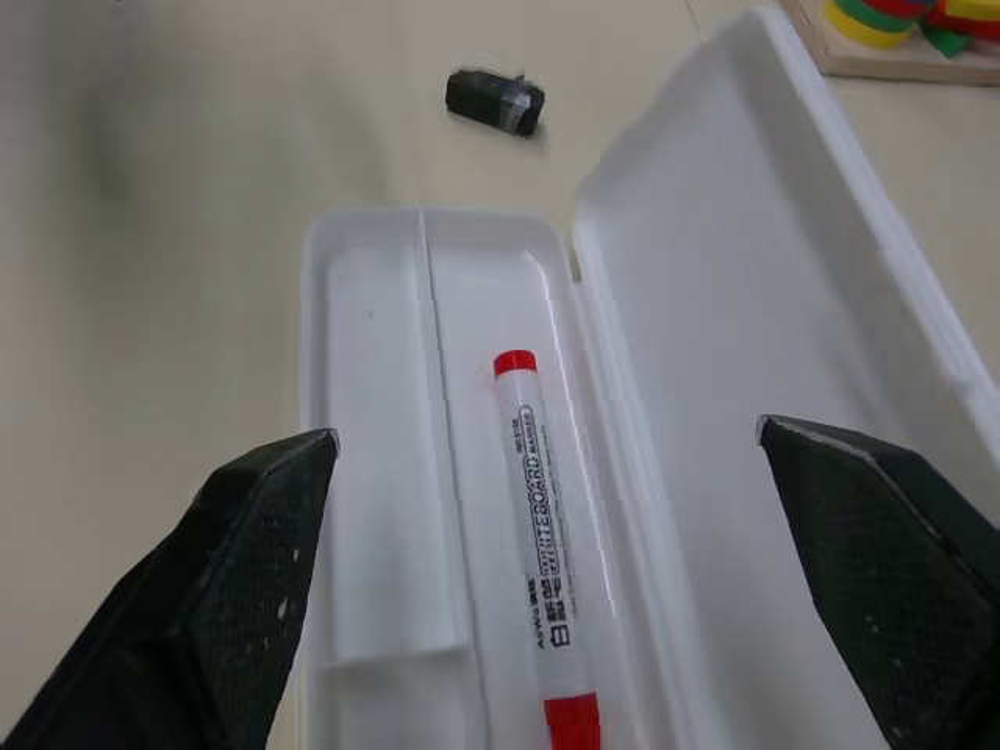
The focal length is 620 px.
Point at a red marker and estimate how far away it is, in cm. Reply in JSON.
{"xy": [567, 688], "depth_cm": 16.7}
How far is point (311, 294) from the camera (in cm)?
20.7
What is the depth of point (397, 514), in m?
0.18
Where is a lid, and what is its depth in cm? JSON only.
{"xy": [758, 282], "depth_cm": 15.3}
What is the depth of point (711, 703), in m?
0.16
